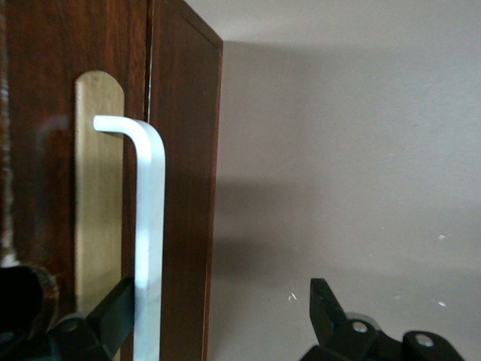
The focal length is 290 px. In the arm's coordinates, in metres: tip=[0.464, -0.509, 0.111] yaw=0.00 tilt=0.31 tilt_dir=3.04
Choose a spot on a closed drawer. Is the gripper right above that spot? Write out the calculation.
Closed drawer: pixel (98, 203)
Spot straight below the gripper: (269, 242)
Offset right in the image ≈ -0.048 m
Offset up in the image ≈ 0.056 m
Image right, in the arm's axes = (cos(yaw), sin(yaw)) = (cos(0.00), sin(0.00)) = (1.000, 0.000)
Image up, in the arm's axes = (-sin(yaw), cos(yaw)) = (0.000, 1.000)
Move = offset right × image right + offset up × image up = -0.048 × (1.000, 0.000) + 0.056 × (0.000, 1.000) = (-0.048, 0.056) m
Target = tip + move = (0.464, -0.509) + (-0.048, 0.056) = (0.416, -0.453) m
Distance to move = √((-0.048)² + 0.056²) = 0.074 m
Lined up (within 0.02 m)? 0.074 ≥ 0.02, so no
